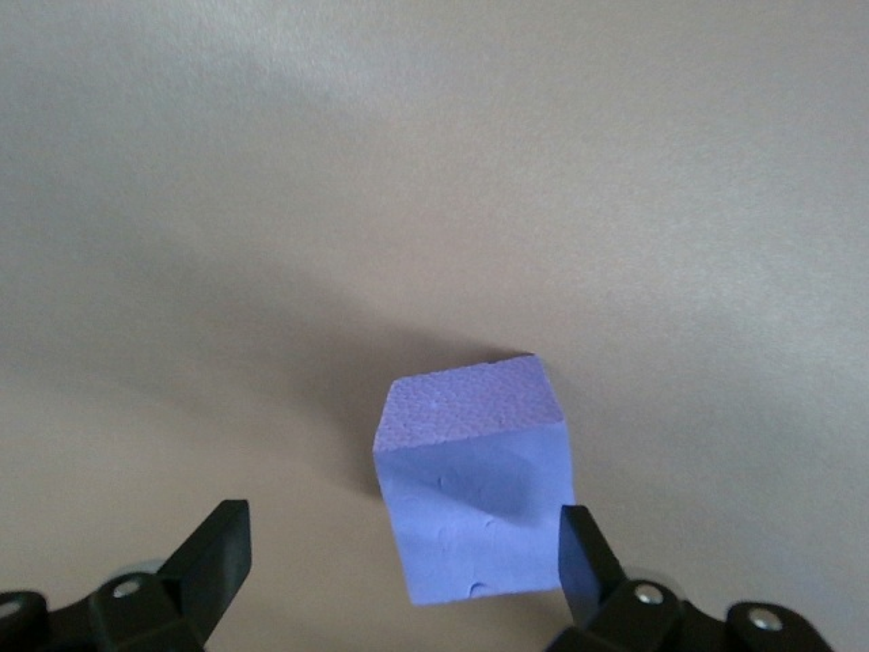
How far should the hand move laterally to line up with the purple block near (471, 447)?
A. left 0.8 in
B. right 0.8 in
B. right 0.8 in
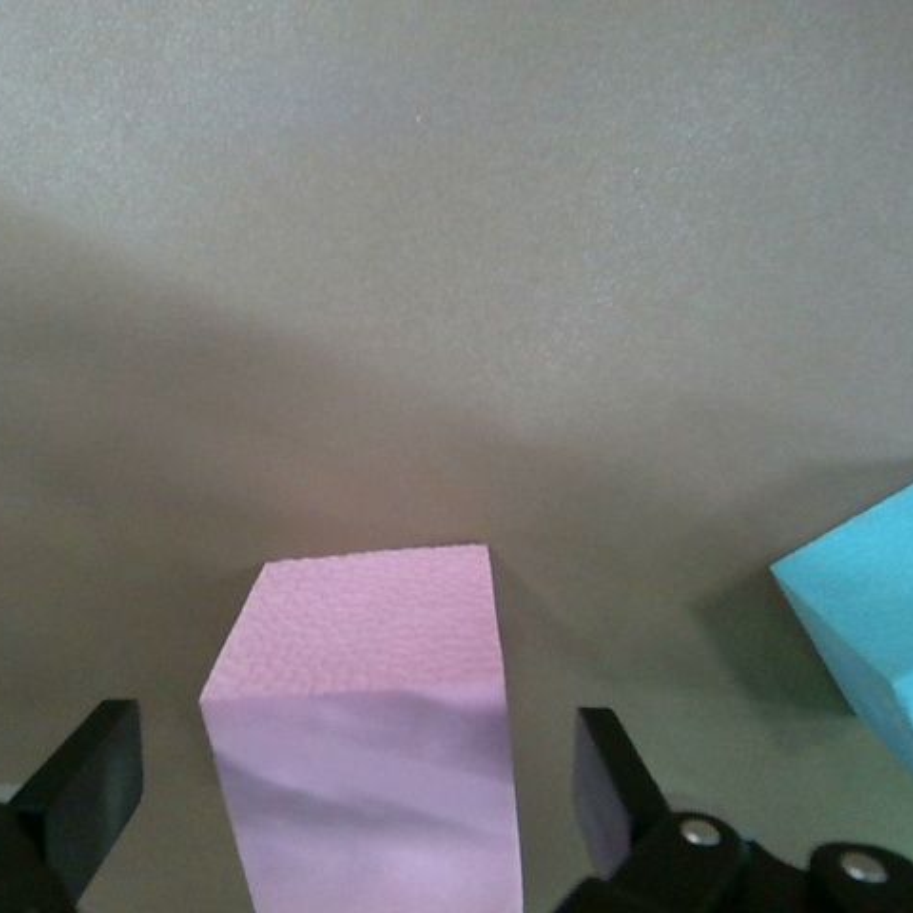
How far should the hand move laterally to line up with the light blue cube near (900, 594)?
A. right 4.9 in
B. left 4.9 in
A. right 4.9 in
